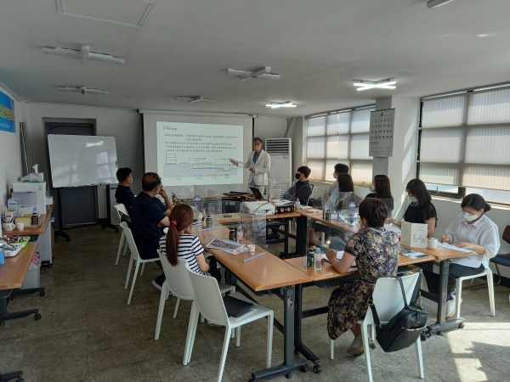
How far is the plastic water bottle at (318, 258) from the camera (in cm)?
255.3
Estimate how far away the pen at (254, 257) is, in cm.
277.2
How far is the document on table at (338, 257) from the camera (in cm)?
280.0
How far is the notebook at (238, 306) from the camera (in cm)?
241.2
